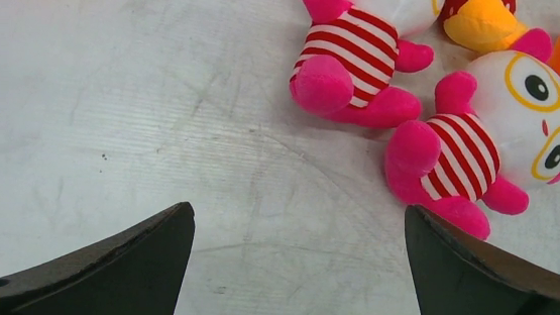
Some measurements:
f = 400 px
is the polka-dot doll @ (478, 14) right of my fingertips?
Yep.
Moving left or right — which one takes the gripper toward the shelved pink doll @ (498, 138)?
Right.
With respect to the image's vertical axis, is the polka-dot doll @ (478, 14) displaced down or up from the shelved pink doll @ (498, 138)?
Up.
